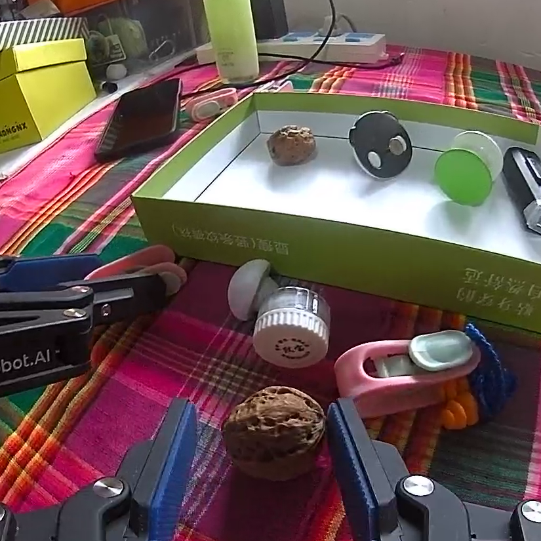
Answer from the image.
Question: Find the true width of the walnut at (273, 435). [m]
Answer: 0.029 m

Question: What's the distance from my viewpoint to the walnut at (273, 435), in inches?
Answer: 4.3 in

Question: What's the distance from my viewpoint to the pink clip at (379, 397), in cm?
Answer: 12.0 cm

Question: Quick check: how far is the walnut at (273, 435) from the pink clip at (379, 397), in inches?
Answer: 1.4 in

